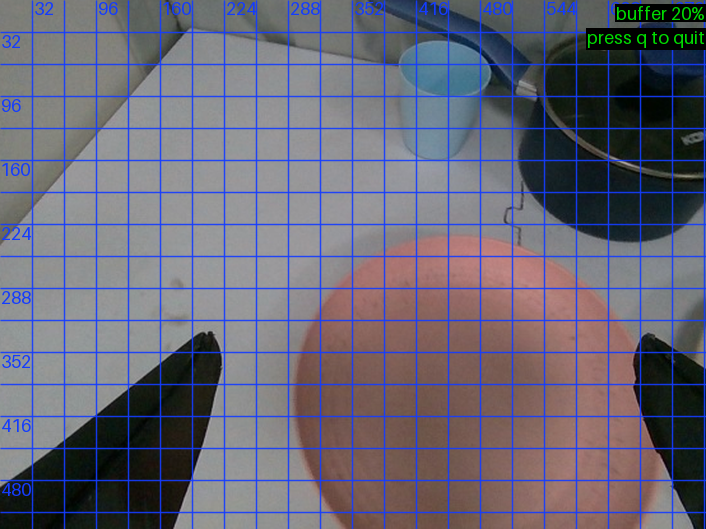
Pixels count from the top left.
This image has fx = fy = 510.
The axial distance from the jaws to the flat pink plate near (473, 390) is 16.5 centimetres.
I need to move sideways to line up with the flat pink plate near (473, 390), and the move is 6.1 centimetres right.
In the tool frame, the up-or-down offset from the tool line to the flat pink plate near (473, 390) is 19.5 centimetres down.
